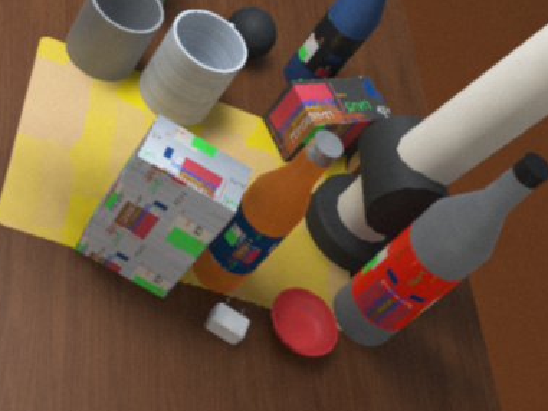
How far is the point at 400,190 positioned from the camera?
105.9 cm

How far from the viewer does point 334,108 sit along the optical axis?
119.4cm

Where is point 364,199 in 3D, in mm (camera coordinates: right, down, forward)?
(98, -7, 1096)

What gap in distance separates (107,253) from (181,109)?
0.223m

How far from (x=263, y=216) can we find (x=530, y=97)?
0.281 meters

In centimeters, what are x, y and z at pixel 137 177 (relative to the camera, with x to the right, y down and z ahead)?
(-12.3, -2.5, 90.4)

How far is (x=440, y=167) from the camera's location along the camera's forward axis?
3.462 feet

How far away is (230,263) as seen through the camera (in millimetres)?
1018

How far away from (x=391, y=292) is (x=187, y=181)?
0.273 m

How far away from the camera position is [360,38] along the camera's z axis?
1.225 m

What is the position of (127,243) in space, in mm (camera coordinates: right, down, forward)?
(-141, 37, 973)

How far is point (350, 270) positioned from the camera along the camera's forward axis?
116.2 centimetres

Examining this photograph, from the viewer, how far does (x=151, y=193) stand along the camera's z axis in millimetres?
915

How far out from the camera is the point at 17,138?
3.410 ft

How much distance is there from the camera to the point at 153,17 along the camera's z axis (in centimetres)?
113.9
